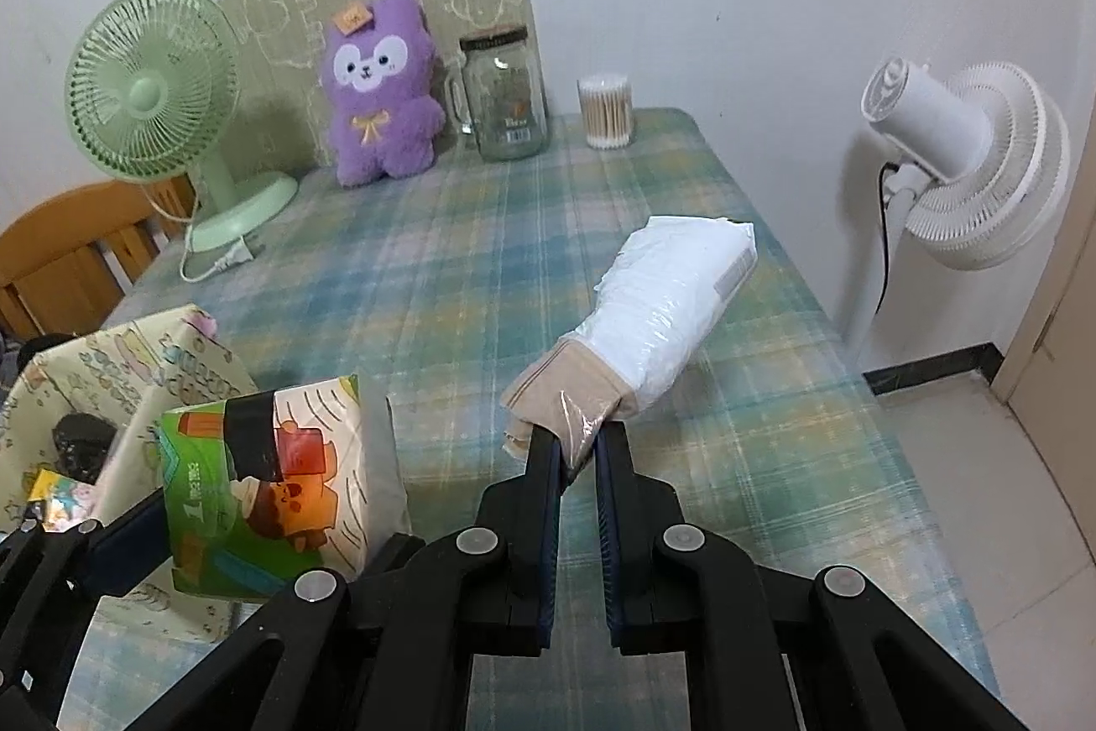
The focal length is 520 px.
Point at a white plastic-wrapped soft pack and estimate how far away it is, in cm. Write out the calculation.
Location: (674, 278)
Endpoints: (595, 308), (678, 374)
Size in the image = sqrt((678 - 595)^2 + (374 - 308)^2) = 106 px
Physical size ≈ 2.9 cm
Depth = focal length * physical size / size in the image = 520 * 2.9 / 106 = 14.2 cm
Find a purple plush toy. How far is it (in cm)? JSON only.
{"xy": [376, 73], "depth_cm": 49.5}
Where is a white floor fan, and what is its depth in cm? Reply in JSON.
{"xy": [978, 183], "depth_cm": 45.7}
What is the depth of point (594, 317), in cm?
14.0
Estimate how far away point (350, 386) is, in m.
0.11
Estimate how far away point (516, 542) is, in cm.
7.9
